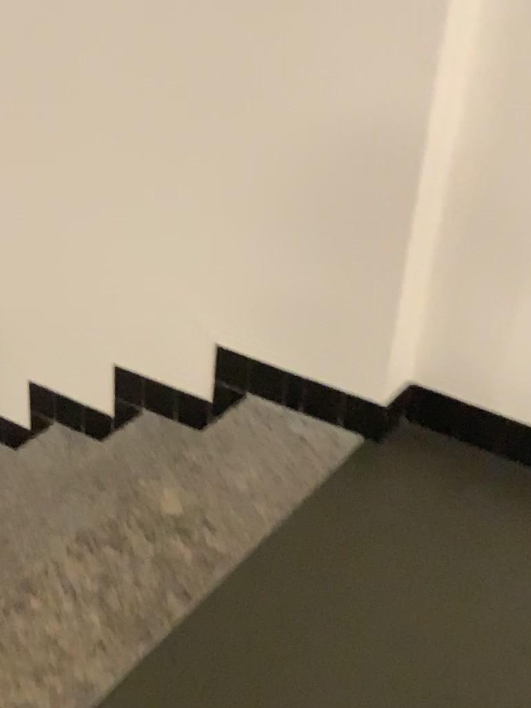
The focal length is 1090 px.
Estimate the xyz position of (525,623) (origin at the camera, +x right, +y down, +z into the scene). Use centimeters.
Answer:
(46, 47, 197)

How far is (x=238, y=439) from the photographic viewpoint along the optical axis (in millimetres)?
2420

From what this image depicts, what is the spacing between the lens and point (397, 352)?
7.92 ft

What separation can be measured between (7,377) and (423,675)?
1.63 metres

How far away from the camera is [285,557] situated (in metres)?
2.07

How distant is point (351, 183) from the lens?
2.23m

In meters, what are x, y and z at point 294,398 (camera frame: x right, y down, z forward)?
(0.07, 0.10, 2.55)

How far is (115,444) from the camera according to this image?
2510 mm

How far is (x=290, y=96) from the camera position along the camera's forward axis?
2228 mm

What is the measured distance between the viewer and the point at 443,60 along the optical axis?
2.15m

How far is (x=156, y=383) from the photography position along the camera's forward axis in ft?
9.01

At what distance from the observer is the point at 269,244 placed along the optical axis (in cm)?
240

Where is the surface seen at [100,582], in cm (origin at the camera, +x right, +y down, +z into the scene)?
(-30, 41, 196)

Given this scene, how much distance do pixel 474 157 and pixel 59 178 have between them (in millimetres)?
1016
